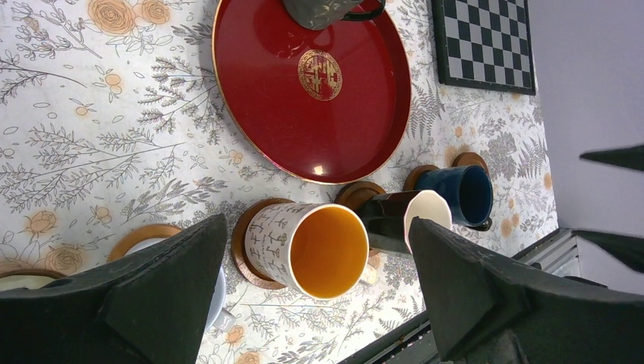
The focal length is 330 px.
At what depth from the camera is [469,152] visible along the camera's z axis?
61.0 cm

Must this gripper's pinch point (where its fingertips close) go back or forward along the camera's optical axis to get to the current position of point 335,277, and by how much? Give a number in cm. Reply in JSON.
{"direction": "forward", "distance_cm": 16.9}

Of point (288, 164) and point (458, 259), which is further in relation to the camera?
point (288, 164)

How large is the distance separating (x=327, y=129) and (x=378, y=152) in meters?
0.091

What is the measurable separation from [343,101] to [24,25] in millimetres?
343

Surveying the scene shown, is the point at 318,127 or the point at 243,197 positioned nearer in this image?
the point at 243,197

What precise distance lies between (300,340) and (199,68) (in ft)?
1.152

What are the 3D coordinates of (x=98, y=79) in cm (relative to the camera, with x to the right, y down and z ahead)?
(-21.8, -10.3, 31.3)

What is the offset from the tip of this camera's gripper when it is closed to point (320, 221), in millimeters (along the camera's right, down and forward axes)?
(-2, 20, 200)

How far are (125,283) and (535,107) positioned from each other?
0.909 meters

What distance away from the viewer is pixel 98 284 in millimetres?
70

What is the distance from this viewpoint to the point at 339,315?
450 mm

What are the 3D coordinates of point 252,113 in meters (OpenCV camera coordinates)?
(-0.085, -0.086, 0.389)

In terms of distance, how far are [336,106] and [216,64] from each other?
16.9 centimetres

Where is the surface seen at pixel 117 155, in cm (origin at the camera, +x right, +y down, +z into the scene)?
(-20.3, -2.9, 31.9)

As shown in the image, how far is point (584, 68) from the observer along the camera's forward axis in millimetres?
745

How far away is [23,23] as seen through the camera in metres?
0.287

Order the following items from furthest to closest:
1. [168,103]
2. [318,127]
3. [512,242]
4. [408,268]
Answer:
[512,242] → [408,268] → [318,127] → [168,103]

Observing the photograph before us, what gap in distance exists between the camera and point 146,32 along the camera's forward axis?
337mm

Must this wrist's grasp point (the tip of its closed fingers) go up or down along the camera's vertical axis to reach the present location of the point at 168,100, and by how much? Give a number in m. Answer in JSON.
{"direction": "up", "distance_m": 0.109}

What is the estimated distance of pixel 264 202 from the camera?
0.393 m

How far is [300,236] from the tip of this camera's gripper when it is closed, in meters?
0.244

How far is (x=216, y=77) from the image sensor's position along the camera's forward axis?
34.5 cm

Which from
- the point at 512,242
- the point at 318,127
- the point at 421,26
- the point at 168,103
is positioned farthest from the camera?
the point at 512,242

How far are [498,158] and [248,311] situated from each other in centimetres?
57.5

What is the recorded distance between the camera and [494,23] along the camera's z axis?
0.651 meters

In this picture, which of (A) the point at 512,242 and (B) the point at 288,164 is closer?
(B) the point at 288,164
